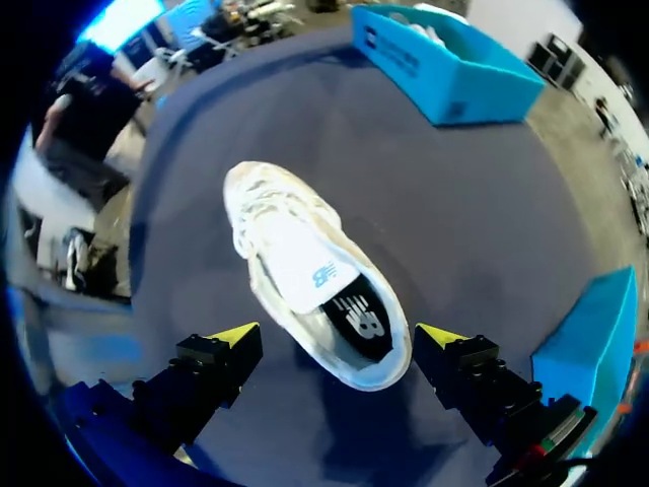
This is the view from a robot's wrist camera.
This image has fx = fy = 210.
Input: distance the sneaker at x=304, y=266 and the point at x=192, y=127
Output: I get 46.0 cm.
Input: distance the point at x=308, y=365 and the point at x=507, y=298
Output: I get 28.3 cm.
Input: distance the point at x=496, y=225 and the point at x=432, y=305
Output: I get 15.9 cm.
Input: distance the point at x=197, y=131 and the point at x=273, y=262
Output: I get 40.3 cm.
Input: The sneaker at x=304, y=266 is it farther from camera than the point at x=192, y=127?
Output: nope
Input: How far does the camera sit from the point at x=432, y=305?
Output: Close to 23.5 cm.
